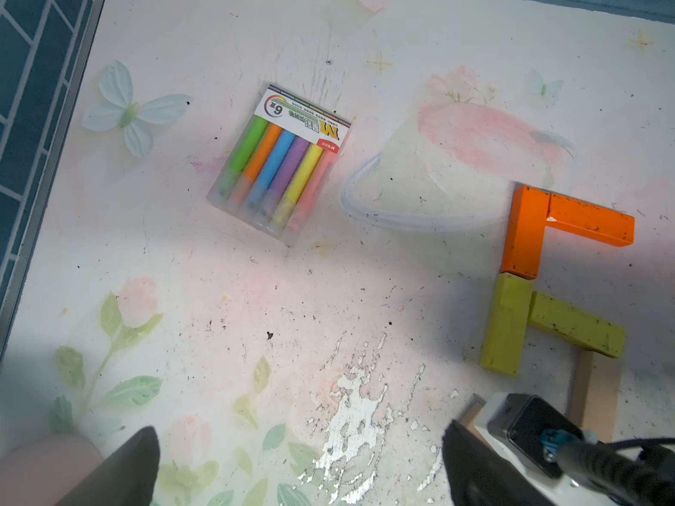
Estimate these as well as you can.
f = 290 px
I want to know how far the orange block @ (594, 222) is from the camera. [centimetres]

~30.2 centimetres

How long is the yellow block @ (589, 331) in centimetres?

~9.5 centimetres

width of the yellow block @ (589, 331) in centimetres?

~3.2 centimetres

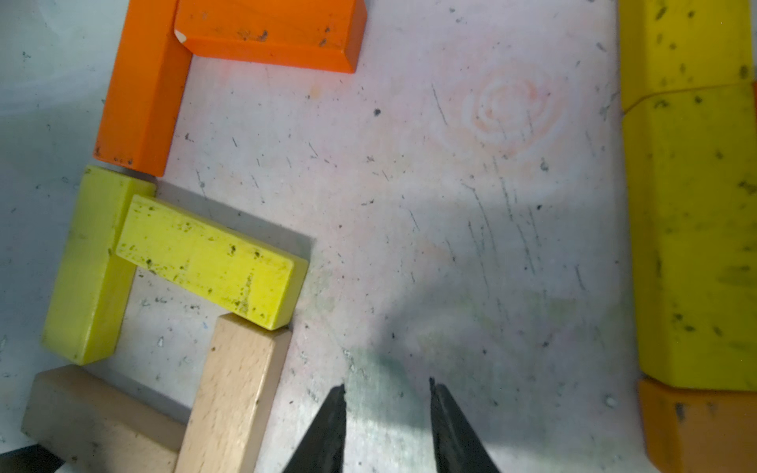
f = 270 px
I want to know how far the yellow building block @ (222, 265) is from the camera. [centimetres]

~11.8 centimetres

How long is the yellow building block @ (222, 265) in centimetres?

~9.2 centimetres

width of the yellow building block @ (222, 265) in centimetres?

~3.0 centimetres

